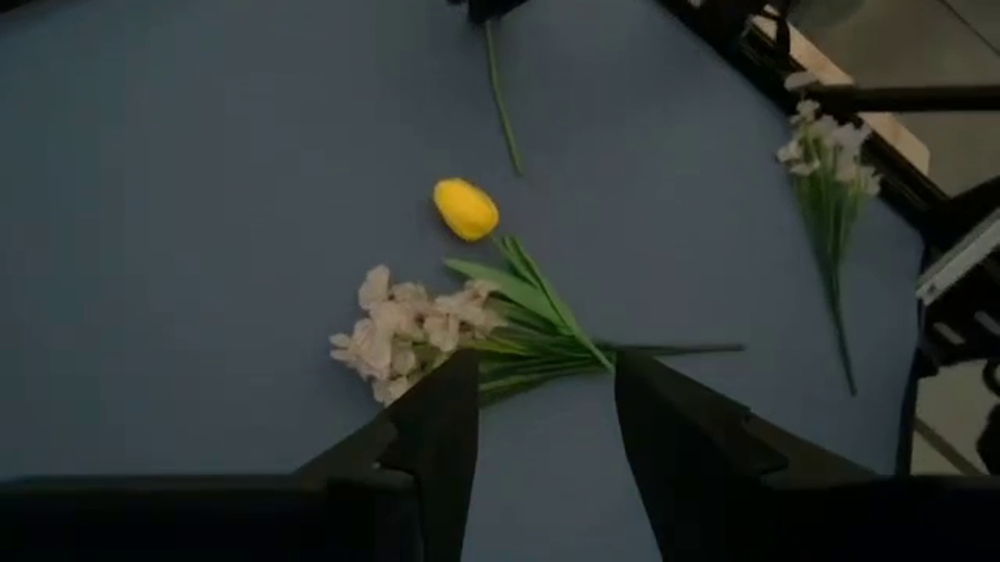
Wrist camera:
In the real world, the longest dimension of the yellow tulip bud is about 1.9 in.
The true width of the yellow tulip bud is 1.3 in.
Seen from the camera, the yellow tulip bud lies at a depth of 13.5 in.
The estimated depth of the stem at pixel (491, 52) from the camera is 17.6 in.
